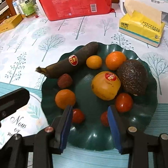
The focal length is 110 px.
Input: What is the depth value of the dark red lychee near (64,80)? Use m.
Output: It's 0.226 m away.
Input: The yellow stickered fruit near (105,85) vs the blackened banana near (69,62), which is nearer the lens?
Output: the yellow stickered fruit
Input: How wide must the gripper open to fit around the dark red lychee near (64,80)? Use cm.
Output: Roughly 3.2 cm.
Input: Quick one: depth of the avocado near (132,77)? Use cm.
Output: The avocado near (132,77) sits about 18.5 cm away.
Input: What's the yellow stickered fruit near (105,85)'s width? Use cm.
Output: Approximately 4.9 cm.
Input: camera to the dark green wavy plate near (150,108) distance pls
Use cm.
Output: Its depth is about 17.9 cm.
